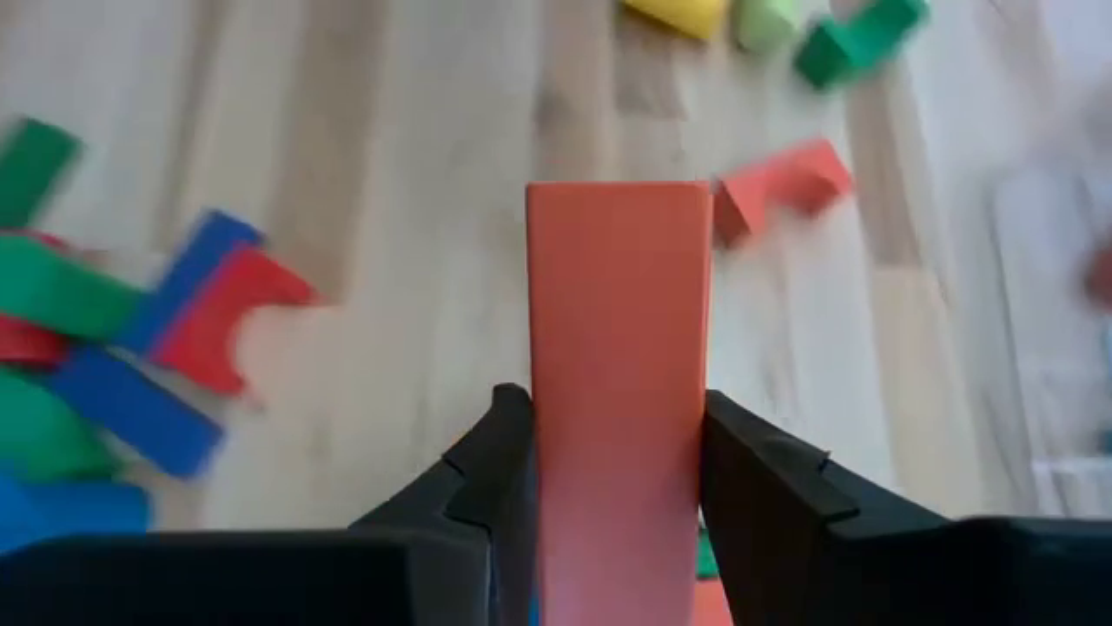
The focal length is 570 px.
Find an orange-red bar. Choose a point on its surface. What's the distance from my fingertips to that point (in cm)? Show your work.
Where the fingertips would meet: at (622, 411), depth ≈ 10.9 cm
Orange-red bar: at (619, 233), depth ≈ 9.0 cm
Forward = object depth - fingertip depth = 9.0 - 10.9 = -1.9 cm
Right of the fingertips ≈ -0.2 cm
Down from the fingertips ≈ -3.1 cm
Distance = √(forward² + right² + down²) = √((-1.9)² + (-0.2)² + (-3.1)²) = 3.6 cm
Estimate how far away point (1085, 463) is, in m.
0.27
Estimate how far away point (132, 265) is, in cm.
27.6
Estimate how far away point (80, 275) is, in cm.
23.0
